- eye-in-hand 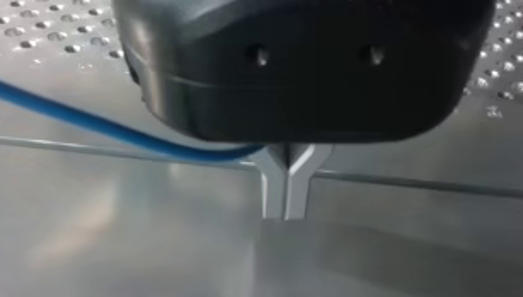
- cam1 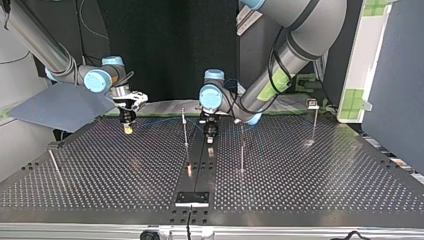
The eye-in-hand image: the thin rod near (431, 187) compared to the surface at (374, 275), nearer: the surface at (374, 275)
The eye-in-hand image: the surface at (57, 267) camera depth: 142 millimetres
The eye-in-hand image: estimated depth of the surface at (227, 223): 162 millimetres
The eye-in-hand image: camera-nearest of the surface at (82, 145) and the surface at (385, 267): the surface at (385, 267)
